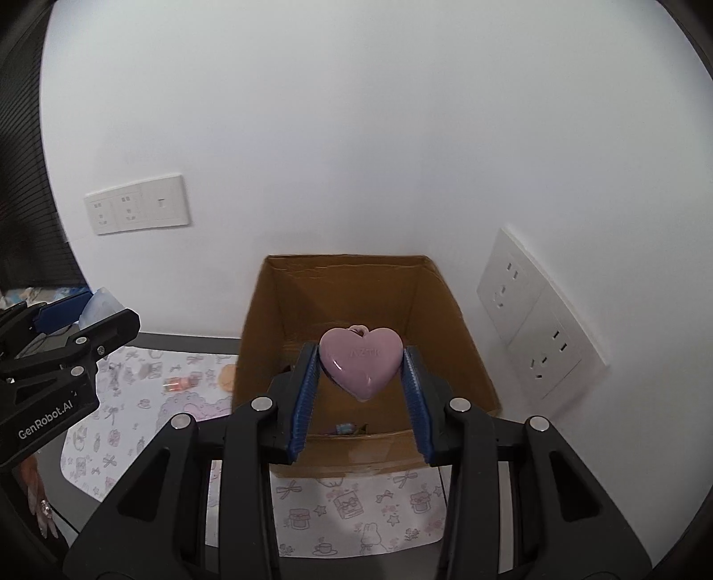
Camera-to-pixel [381, 478] range?
35.4 cm
I'd like to know which is nearer the camera: pixel [568, 315] or pixel [349, 97].
Pixel [568, 315]
in the picture how much farther away pixel [400, 89] is than pixel [257, 502]
24.9 cm
